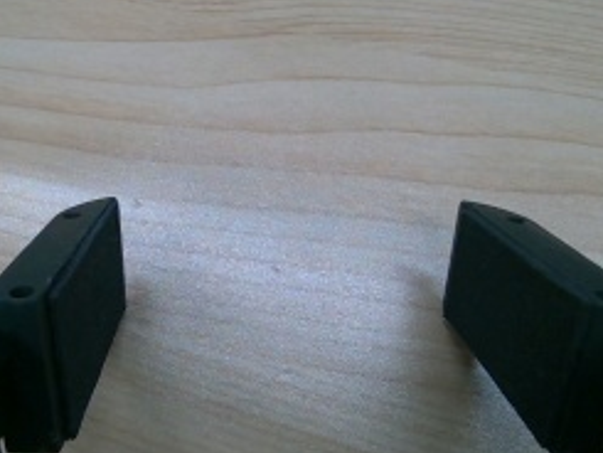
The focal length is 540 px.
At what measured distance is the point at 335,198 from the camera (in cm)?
11.6

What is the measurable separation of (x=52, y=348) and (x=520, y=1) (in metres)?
0.149

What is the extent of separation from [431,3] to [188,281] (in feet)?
0.337

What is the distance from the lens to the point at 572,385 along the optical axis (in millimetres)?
68

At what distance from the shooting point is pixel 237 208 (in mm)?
113

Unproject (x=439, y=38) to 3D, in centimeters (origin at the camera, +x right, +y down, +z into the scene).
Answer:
(3.5, -4.9, 14.3)

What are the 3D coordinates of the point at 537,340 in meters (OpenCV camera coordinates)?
(0.030, 0.015, 0.073)

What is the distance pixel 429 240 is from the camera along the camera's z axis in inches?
4.48

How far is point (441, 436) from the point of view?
95 mm

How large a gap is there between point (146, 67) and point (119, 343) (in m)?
0.070

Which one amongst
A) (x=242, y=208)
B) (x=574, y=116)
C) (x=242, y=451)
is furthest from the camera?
(x=574, y=116)

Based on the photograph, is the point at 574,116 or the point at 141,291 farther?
the point at 574,116

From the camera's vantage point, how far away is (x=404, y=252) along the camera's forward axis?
0.366ft

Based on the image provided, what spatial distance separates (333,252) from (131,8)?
3.44 inches

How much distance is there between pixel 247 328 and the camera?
0.330 feet

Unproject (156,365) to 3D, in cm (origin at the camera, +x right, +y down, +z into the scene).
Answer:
(-2.7, 2.5, 9.6)

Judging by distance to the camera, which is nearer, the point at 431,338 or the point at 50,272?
the point at 50,272

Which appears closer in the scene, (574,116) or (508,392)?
(508,392)

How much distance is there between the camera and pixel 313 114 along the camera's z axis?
127 mm

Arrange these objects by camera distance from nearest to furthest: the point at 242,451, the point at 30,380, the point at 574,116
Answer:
the point at 30,380, the point at 242,451, the point at 574,116

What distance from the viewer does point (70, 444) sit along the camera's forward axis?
8.8 cm
